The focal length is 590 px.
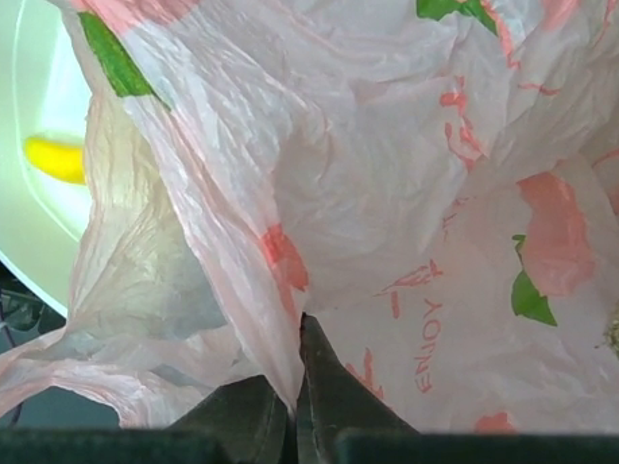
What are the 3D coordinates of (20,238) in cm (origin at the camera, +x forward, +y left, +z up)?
(51.8, 25.8, -0.6)

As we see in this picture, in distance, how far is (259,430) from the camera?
3.03 inches

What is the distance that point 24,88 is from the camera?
52.9 centimetres

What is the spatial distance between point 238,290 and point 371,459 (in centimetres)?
7.9

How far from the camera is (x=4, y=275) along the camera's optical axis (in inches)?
21.39

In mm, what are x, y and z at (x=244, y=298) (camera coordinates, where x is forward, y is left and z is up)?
(110, 12, -13)

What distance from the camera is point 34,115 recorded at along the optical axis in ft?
1.784

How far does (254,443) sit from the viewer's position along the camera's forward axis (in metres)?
0.072

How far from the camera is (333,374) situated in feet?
0.334

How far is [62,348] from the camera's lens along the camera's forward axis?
0.897ft

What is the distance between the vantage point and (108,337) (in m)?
0.270

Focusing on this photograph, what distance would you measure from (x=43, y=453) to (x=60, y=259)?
0.519 meters

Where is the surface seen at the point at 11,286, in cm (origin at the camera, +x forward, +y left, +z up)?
(59.6, 30.8, -5.7)

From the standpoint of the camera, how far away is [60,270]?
0.496 m
